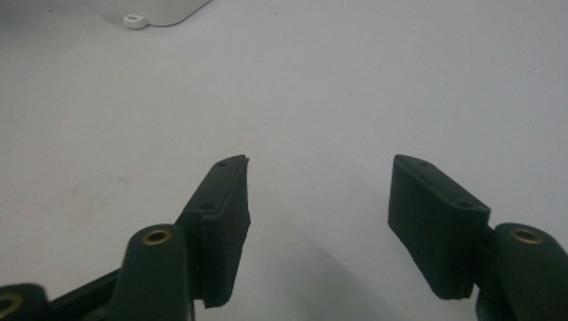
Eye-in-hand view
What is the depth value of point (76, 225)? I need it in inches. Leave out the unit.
5.7
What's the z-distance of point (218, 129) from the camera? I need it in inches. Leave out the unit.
7.2
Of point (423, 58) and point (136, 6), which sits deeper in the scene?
point (136, 6)
